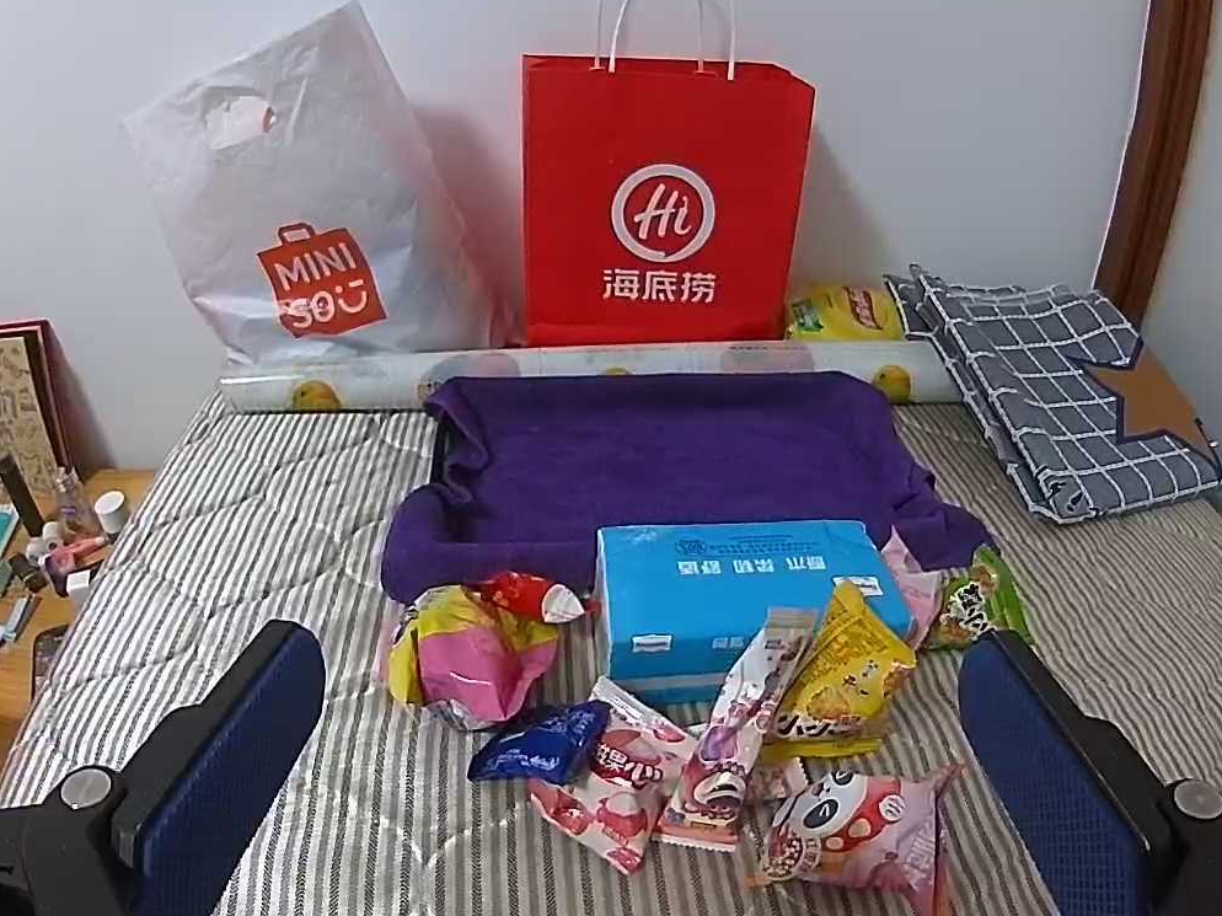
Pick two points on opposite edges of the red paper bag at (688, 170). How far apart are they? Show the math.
Physical span: about 22.6 cm
Opposite edges: (523, 173), (803, 168)
Span in the image = sqrt((803 - 523)^2 + (173 - 168)^2) = 280 px
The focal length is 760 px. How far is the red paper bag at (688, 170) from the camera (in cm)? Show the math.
Depth = focal length * physical span / span in the image = 760 * 22.6 / 280 = 61.3 cm
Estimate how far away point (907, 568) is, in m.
0.414
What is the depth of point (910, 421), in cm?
65.0
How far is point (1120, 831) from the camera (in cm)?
6.0
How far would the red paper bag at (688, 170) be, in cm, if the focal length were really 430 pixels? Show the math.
Depth = focal length * physical span / span in the image = 430 * 22.6 / 280 = 34.7 cm
